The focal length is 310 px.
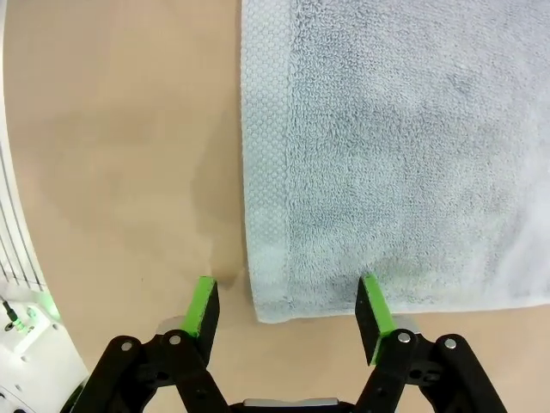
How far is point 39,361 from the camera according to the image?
305 millimetres

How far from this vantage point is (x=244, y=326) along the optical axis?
168 mm

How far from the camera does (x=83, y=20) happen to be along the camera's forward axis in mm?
102

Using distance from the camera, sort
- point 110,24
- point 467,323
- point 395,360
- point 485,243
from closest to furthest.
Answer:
point 395,360
point 110,24
point 485,243
point 467,323

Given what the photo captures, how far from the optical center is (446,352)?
0.276 ft

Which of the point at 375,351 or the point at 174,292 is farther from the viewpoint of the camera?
the point at 174,292

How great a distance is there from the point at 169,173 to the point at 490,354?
0.813 feet

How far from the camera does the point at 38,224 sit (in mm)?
149

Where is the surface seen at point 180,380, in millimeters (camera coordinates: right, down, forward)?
(-28, 48, 77)

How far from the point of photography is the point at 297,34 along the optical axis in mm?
106

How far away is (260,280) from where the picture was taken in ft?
0.504

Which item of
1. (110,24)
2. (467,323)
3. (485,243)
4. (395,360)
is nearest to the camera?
(395,360)

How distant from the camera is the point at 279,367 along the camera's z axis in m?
0.183

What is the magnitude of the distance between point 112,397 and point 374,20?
0.157 meters

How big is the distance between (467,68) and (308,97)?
7.2 cm

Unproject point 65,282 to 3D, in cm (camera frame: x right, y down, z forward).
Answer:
(-13.7, 4.5, 16.6)

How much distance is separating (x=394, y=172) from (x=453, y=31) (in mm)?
69

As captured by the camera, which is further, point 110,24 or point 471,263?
point 471,263

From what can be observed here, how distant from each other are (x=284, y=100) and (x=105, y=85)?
0.081 m

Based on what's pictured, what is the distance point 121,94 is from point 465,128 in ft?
0.499

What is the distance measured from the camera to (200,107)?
120mm

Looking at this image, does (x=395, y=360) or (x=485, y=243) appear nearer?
(x=395, y=360)

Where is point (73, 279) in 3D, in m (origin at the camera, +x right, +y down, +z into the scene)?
(-0.128, 0.041, 0.164)
